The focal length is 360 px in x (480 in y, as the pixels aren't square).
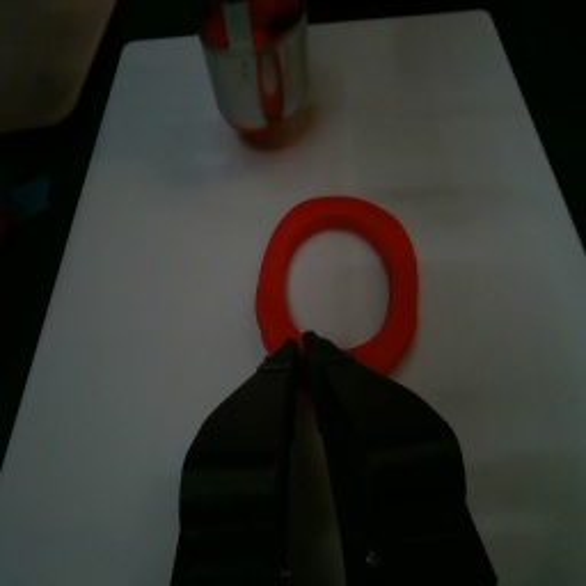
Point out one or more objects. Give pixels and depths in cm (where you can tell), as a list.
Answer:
- board [138, 278]: 17.1 cm
- oval ring [401, 278]

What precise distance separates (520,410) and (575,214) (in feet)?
0.275

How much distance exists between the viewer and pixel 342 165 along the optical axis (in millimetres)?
188

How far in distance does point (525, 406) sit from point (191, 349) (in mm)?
134

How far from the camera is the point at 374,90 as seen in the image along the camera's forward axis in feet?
0.687

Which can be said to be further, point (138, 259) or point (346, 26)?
point (346, 26)

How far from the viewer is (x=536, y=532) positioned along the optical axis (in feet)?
0.386

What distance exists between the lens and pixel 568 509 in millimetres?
119

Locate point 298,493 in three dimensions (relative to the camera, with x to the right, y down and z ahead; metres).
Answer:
(0.002, 0.054, 0.127)

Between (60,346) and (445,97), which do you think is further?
(445,97)

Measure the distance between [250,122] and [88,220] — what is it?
9.4 centimetres

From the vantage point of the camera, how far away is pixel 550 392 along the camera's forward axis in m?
0.135

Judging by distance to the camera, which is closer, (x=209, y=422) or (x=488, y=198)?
(x=209, y=422)

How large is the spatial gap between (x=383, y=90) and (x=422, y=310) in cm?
11.0

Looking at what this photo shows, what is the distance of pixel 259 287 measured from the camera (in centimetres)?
15.3

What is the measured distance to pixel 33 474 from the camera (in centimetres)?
13.8

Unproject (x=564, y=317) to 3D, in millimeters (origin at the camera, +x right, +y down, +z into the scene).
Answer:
(112, 7, 146)

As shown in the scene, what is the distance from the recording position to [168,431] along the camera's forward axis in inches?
5.55
